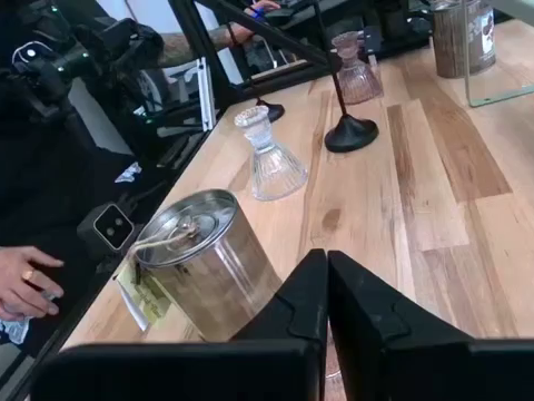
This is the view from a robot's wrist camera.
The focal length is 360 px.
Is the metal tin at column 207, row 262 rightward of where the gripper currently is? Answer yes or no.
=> No.
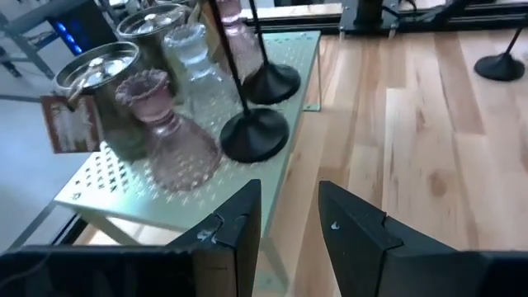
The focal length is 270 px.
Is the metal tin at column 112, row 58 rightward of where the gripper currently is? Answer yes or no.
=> No.
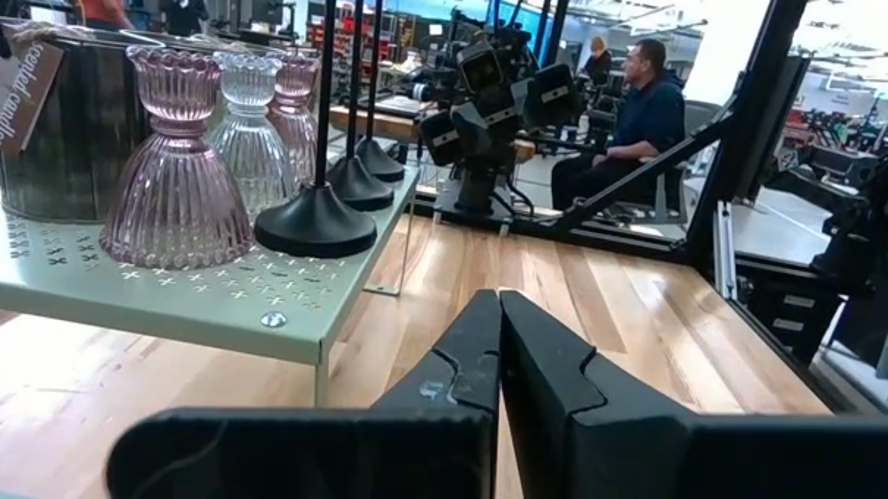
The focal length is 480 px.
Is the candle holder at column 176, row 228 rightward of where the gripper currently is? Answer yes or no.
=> No.
